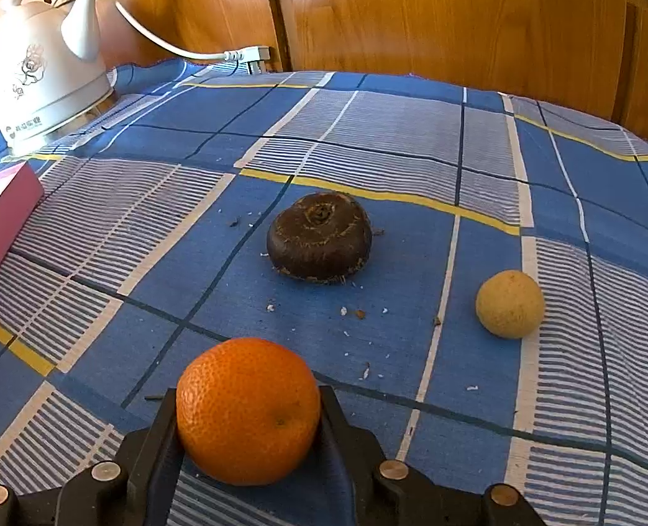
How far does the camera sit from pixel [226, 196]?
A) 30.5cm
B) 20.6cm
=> B)
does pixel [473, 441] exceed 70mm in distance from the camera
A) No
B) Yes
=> B)
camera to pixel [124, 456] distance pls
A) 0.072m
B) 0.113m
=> A)
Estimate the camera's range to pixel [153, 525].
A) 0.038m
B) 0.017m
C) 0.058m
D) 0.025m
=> C)
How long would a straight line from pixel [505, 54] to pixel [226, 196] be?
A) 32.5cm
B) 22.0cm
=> A)
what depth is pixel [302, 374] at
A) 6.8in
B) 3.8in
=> B)
